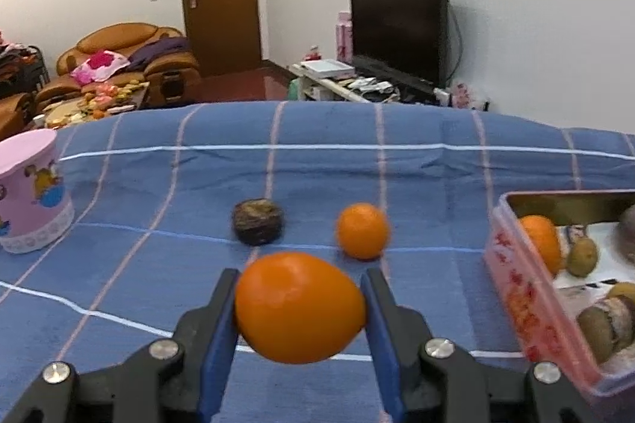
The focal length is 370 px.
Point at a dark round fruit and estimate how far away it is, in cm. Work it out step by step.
Position in the image: (256, 219)
Opposite edges: (232, 222), (283, 222)
Size in pixels = 283 - 232 = 51 px
Actual size ≈ 3.7 cm
Depth = focal length * actual size / size in pixels = 370 * 3.7 / 51 = 26.8 cm
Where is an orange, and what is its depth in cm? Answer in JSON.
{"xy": [300, 308], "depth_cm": 9.2}
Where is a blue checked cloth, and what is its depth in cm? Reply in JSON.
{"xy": [76, 305], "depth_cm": 20.2}
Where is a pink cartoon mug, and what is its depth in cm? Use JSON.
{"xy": [15, 180], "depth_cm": 22.9}
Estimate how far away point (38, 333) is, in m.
0.178
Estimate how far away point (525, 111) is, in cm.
118.6
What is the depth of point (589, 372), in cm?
10.2
